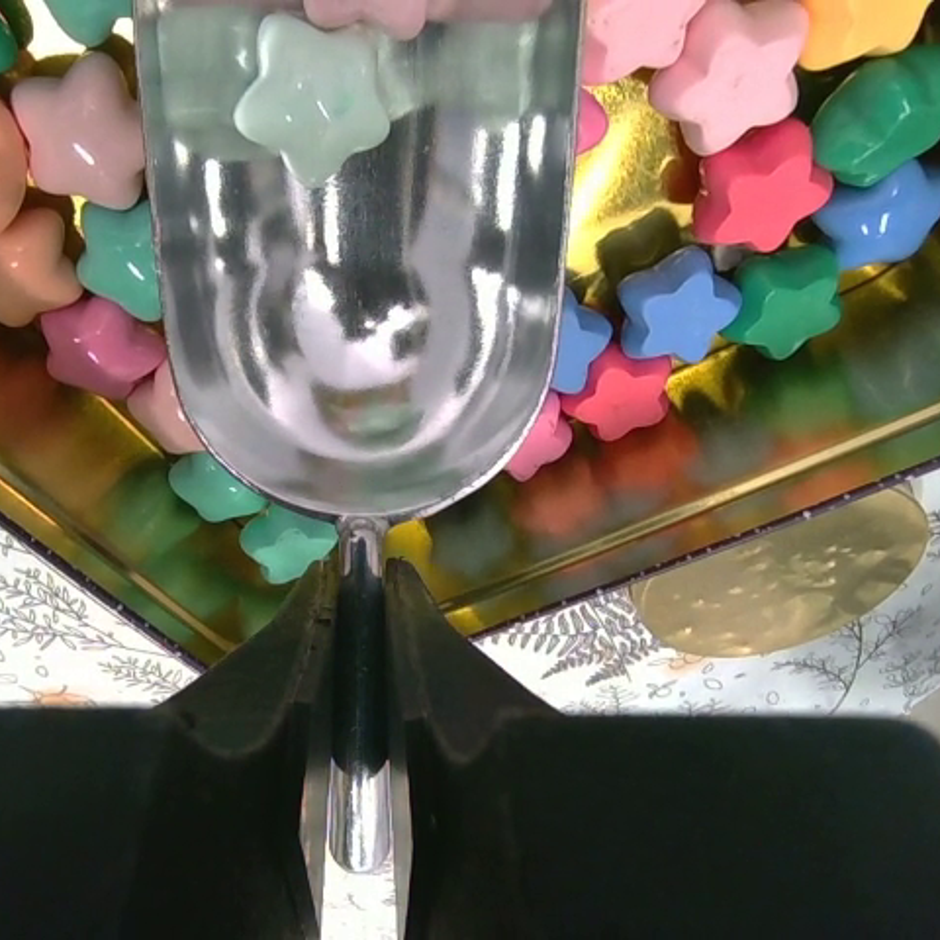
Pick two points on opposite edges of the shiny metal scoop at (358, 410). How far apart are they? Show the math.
Physical size ≈ 10.2 cm
Endpoints: (358, 153), (358, 870)
Size in pixels = 870 − 153 = 717 px
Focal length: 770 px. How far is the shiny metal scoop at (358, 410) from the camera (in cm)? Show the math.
Distance = focal length × physical size / size in pixels = 770 × 10.2 / 717 = 11.0 cm
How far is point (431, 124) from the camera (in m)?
0.10
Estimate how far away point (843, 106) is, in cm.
12.5
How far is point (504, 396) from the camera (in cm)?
11.0
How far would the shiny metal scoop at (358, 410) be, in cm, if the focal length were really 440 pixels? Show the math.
Distance = focal length × physical size / size in pixels = 440 × 10.2 / 717 = 6.3 cm
